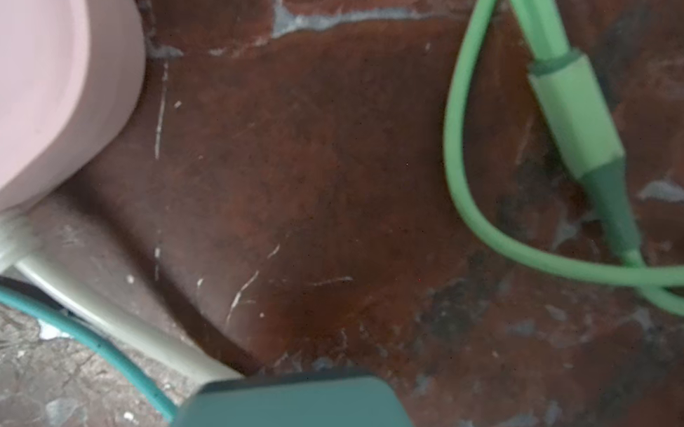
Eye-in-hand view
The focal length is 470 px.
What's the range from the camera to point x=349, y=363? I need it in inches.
around 4.7 inches
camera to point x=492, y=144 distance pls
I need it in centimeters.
around 11.0 centimeters
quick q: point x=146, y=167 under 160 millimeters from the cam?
yes
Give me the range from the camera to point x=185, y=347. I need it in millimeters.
around 112 millimeters
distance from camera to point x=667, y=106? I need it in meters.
around 0.110 meters
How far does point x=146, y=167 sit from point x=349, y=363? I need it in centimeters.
around 6.7 centimeters
